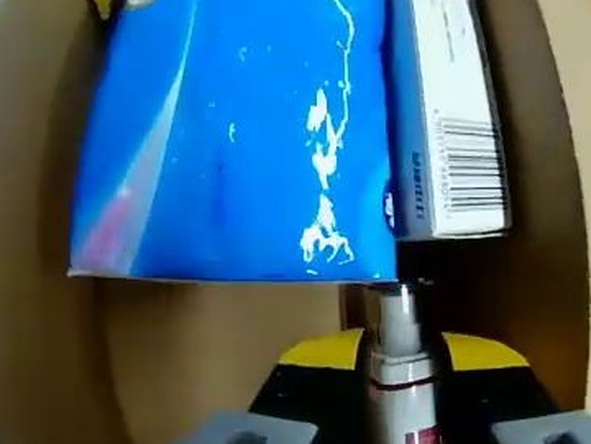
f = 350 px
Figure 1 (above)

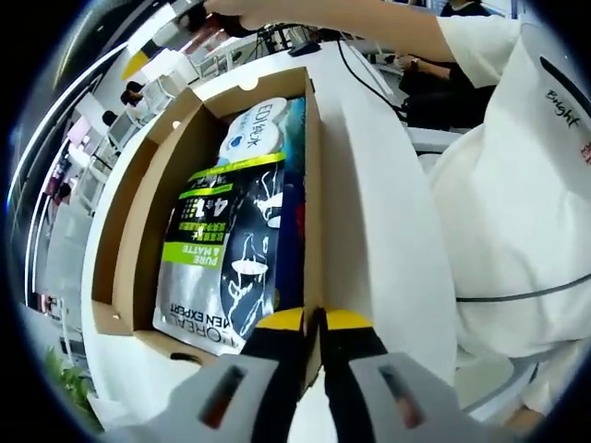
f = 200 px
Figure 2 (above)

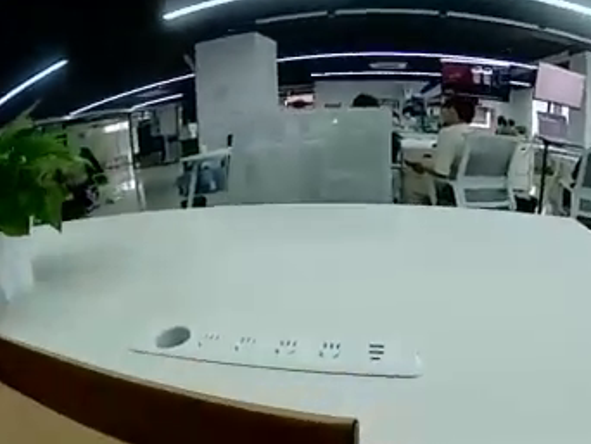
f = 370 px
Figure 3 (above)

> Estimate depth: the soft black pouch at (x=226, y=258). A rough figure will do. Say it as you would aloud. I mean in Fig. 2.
Five inches
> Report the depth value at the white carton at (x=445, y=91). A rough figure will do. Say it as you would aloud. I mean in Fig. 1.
Four inches
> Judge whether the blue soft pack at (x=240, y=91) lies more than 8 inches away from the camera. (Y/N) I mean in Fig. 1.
N
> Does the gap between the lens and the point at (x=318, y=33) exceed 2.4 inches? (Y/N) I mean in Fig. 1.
Y
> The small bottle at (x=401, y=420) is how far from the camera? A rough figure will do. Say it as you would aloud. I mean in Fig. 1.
Four inches
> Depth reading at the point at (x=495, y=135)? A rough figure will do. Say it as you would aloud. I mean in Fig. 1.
Four inches
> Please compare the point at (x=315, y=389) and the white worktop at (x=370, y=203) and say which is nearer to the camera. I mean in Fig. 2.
The point at (x=315, y=389)
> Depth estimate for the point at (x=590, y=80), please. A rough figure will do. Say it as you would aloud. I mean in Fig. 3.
One hundred fifty-one inches
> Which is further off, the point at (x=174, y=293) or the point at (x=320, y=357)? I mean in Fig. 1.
The point at (x=174, y=293)
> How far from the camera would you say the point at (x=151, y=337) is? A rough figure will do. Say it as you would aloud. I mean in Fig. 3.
Fourteen inches
